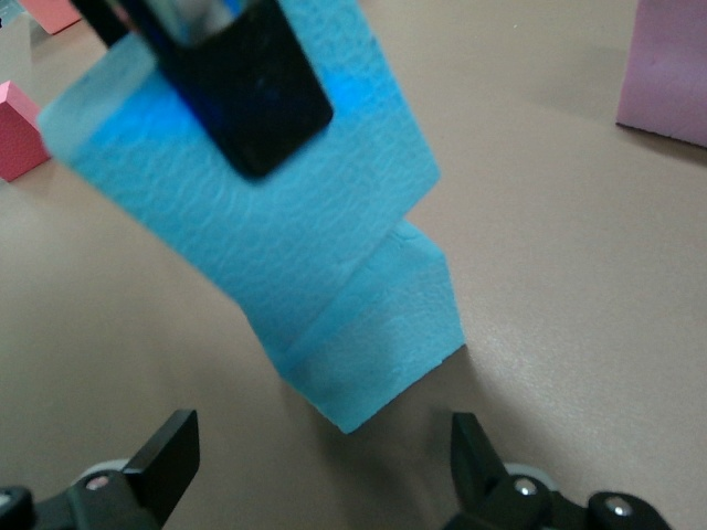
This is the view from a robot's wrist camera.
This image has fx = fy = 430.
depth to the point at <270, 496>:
6.5 in.
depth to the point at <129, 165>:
2.9 in.
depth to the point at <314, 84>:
3.2 in.
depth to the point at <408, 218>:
9.0 in.
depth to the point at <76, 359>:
9.6 in.
